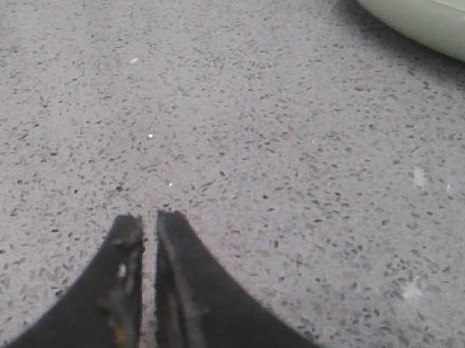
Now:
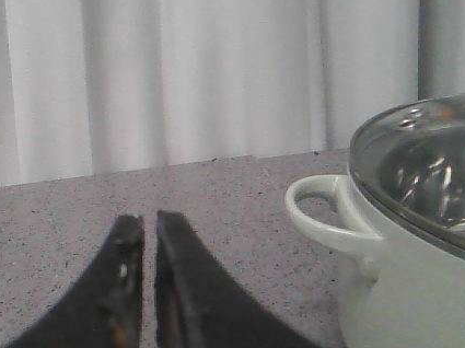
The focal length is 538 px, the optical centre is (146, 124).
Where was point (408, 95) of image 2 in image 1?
out of view
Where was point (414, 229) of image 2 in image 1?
out of view
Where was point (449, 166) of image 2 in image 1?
out of view
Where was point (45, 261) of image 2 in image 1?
out of view
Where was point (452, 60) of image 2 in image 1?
out of view
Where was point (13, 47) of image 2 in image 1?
out of view
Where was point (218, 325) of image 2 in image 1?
on the gripper
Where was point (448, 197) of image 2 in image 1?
out of view
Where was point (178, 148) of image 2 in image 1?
out of view
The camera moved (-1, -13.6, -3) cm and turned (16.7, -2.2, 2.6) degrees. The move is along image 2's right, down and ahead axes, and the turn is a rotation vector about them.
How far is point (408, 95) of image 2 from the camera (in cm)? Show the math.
Same point in image 1: out of view, so can't triangulate
Depth ≈ 66.9 cm
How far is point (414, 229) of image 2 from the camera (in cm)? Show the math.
Same point in image 1: out of view, so can't triangulate
Depth ≈ 25.0 cm
